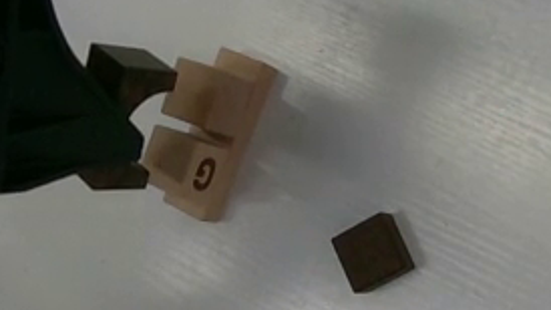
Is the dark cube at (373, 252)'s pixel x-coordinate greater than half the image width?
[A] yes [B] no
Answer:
[A] yes
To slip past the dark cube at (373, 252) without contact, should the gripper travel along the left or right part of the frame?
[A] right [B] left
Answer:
[B] left
